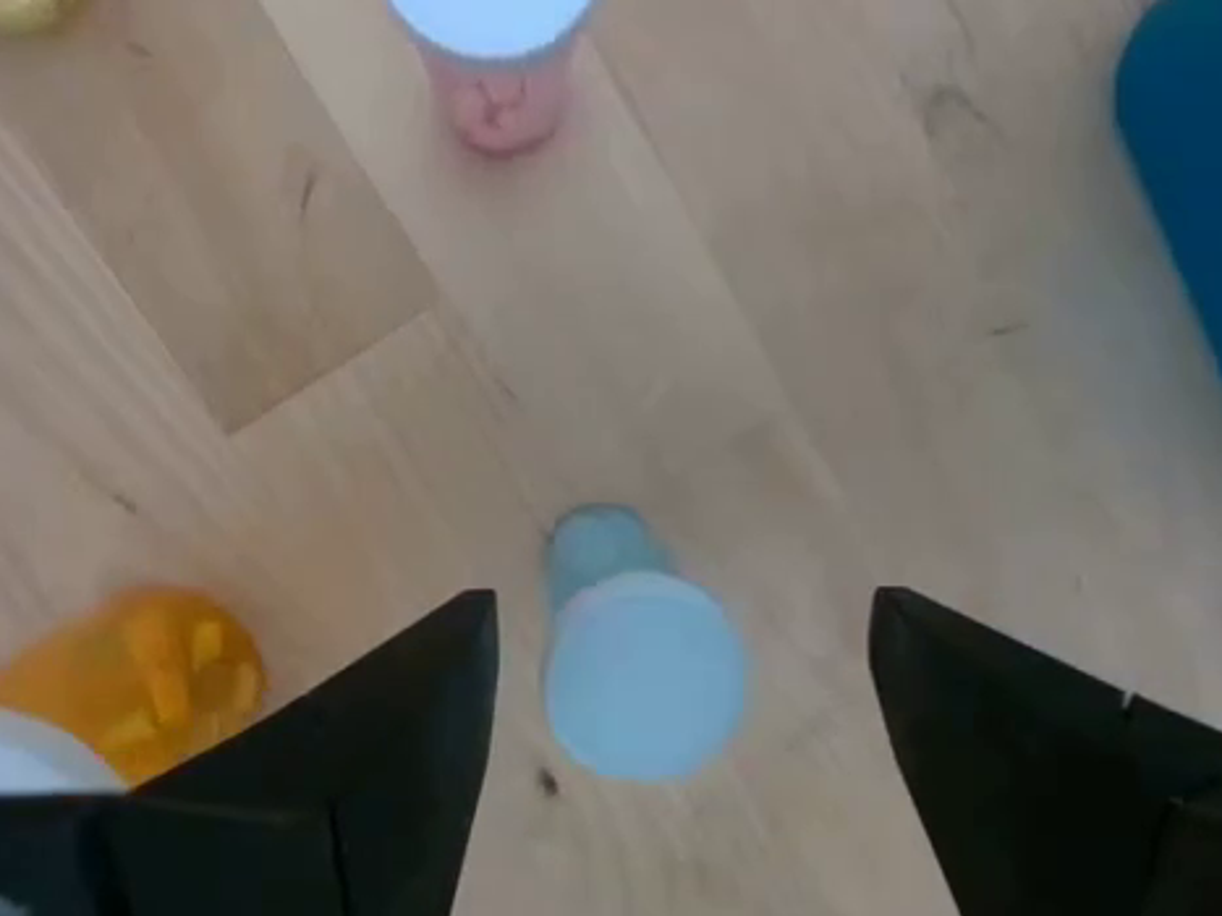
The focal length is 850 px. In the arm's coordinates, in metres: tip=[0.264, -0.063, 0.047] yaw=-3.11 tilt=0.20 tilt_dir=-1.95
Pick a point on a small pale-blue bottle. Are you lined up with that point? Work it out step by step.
Small pale-blue bottle: pixel (639, 652)
Going straight down, the gripper lands at: (683, 619)
Gap right in the image ≈ -0.006 m
Gap up in the image ≈ -0.002 m
Image right, in the arm's axes = (cos(yaw), sin(yaw)) = (cos(-3.11), sin(-3.11)) = (-1.000, -0.032)
Image up, in the arm's axes = (-sin(yaw), cos(yaw)) = (0.032, -1.000)
Move = gap right × image right + gap up × image up = -0.006 × (-1.000, -0.032) + (-0.002) × (0.032, -1.000) = (0.006, 0.002) m
New position = tip + move = (0.264, -0.063) + (0.006, 0.002) = (0.270, -0.061) m
Length of the move = √(0.006² + 0.002²) = 0.006 m
Lined up (within 0.02 m)? 0.006 < 0.02, so yes
